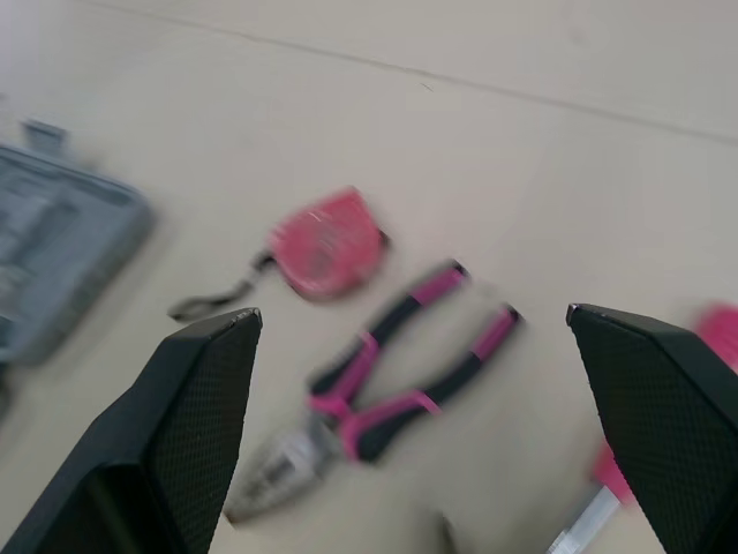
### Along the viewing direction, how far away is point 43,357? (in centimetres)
24.0 cm

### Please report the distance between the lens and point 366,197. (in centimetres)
27.4 cm

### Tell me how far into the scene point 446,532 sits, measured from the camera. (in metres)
0.180 m

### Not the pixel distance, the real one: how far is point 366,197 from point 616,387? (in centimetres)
20.8 cm

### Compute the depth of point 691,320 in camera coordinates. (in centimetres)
20.5 cm

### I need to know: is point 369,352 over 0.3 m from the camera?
no

